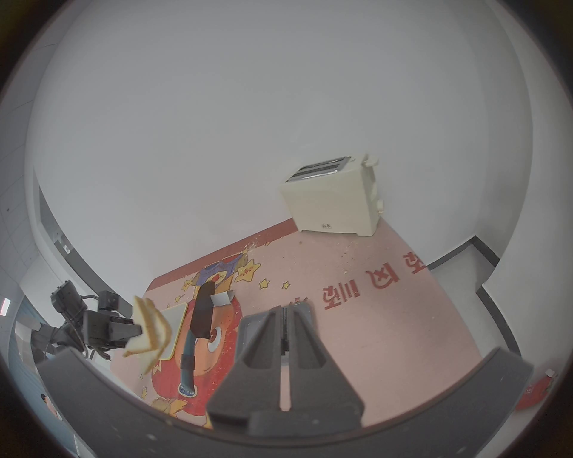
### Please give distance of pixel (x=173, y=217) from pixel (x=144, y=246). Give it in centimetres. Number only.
32.8

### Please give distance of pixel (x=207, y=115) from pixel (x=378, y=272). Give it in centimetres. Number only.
60.3

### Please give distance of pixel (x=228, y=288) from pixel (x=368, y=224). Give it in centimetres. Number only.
41.0

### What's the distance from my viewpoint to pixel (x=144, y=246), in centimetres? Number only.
64.1

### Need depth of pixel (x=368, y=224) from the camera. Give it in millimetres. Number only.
322

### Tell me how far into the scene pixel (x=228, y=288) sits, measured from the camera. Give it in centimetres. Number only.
42.1

